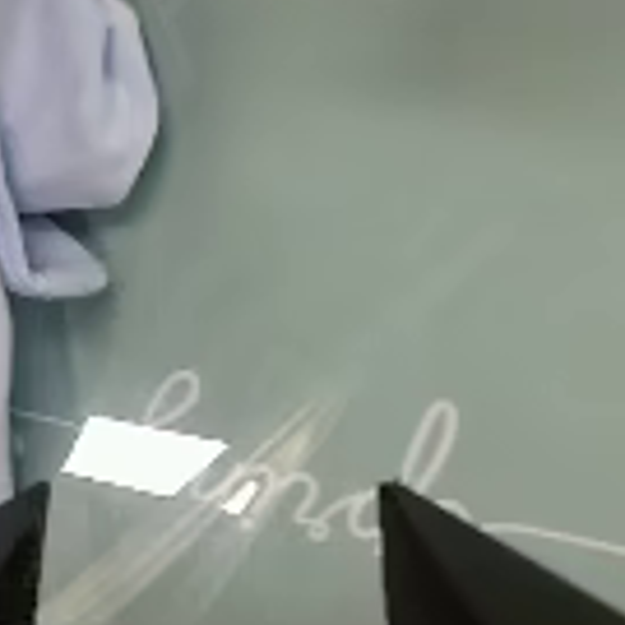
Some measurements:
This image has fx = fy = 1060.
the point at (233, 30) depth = 22 centimeters
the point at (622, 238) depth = 20 centimeters
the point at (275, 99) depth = 22 centimeters
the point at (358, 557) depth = 26 centimeters
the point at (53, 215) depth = 26 centimeters
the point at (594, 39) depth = 19 centimeters
